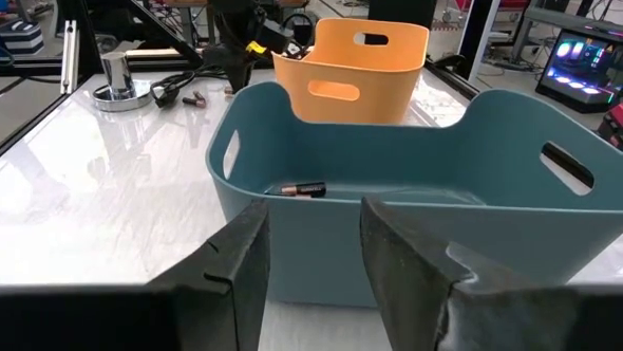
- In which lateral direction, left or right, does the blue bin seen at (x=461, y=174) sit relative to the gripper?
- Right.
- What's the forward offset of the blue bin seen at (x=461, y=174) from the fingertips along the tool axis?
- 233 millimetres.
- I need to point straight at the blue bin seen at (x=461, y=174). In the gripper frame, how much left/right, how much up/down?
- 173 millimetres right, 84 millimetres down.
